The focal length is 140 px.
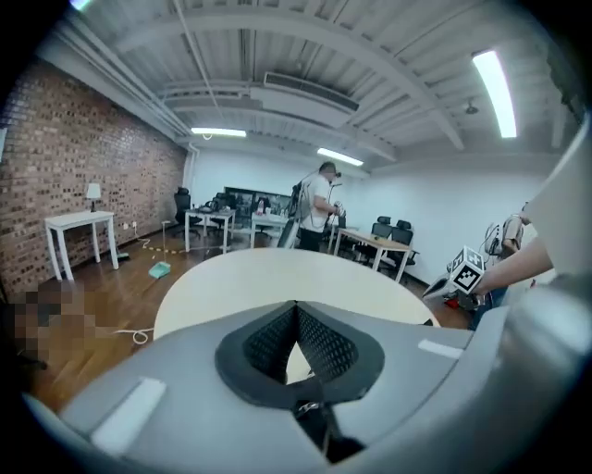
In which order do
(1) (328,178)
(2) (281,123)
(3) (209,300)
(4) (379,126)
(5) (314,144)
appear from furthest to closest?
(5) (314,144)
(2) (281,123)
(4) (379,126)
(1) (328,178)
(3) (209,300)

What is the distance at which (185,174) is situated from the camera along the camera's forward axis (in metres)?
3.46

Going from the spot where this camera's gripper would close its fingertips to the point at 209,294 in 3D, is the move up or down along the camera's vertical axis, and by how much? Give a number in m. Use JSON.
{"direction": "down", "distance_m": 0.136}

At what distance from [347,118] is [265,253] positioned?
2.59m

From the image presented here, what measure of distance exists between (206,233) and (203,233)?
124 mm

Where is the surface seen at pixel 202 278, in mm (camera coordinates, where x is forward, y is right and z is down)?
(448, -348, 162)

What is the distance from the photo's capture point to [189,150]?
313.6 cm

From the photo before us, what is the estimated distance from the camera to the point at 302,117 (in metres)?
2.22

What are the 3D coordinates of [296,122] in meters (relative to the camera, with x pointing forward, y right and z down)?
(2.365, 0.013, -2.263)

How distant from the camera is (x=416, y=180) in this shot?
8.297 ft

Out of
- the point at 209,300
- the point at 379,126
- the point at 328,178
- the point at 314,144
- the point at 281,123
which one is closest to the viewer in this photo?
the point at 209,300

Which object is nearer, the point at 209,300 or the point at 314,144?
the point at 209,300

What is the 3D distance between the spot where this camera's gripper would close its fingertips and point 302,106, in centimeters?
275.0

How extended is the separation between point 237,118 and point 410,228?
16.114ft

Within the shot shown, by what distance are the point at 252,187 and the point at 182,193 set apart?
6.856 feet

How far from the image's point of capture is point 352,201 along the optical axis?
15.766ft

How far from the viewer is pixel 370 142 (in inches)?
104.49

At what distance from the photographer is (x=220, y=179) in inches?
156.24

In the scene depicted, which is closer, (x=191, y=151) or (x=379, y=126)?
(x=379, y=126)

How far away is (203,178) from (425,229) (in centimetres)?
617.0

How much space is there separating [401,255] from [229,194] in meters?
5.01

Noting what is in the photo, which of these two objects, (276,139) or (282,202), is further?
(282,202)

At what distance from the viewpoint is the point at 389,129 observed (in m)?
2.19

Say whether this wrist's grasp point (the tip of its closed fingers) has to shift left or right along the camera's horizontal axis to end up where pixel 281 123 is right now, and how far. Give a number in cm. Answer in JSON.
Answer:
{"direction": "left", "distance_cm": 36.3}

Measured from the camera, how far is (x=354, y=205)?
4.73 meters

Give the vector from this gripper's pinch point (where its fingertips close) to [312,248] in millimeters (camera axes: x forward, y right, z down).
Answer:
(1579, 192, 117)

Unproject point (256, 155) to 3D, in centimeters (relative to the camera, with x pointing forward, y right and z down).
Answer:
(400.1, -124.6, -254.2)
